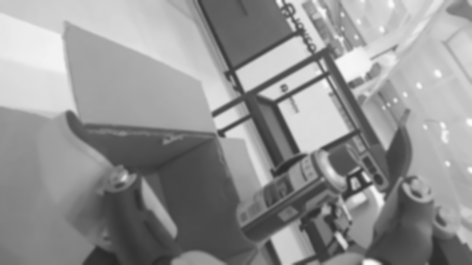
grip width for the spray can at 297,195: 5.8 cm
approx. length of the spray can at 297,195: 19.3 cm
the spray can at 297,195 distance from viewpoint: 34.1 cm
